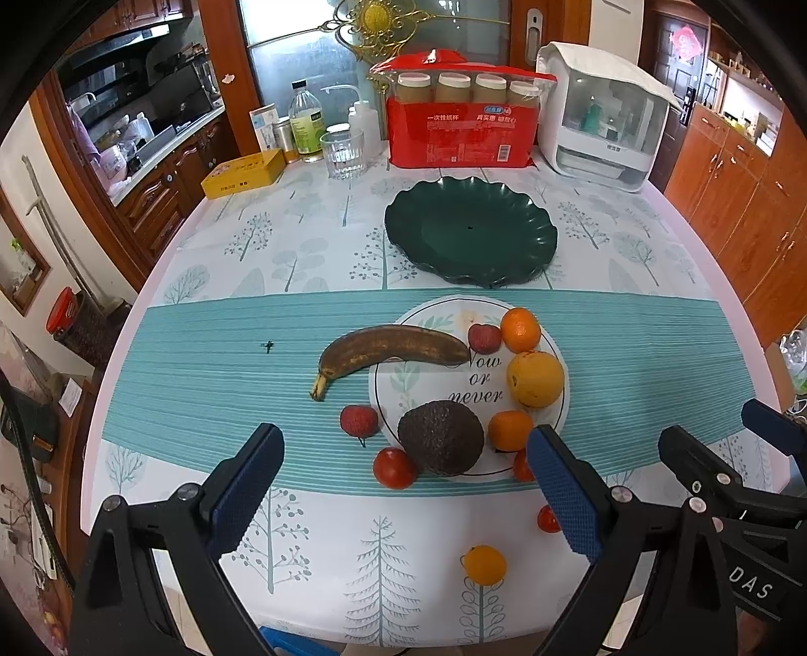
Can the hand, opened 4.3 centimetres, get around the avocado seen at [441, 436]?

no

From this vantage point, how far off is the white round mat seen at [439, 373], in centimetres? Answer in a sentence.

The estimated depth of the white round mat seen at [439, 373] from the camera is 30.3 centimetres.

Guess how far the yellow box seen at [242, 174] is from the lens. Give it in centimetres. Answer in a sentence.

The camera is separated from the yellow box seen at [242, 174] by 52.1 centimetres.

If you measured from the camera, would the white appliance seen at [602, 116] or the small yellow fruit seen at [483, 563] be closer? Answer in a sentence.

Depth-wise, of the white appliance seen at [602, 116] and the small yellow fruit seen at [483, 563], the nearer is the small yellow fruit.

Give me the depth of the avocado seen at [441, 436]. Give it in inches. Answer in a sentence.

Looking through the camera, the avocado seen at [441, 436] is about 8.7 inches away.

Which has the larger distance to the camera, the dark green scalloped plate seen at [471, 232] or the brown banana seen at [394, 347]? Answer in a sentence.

Between the dark green scalloped plate seen at [471, 232] and the brown banana seen at [394, 347], the more distant from the lens is the dark green scalloped plate.

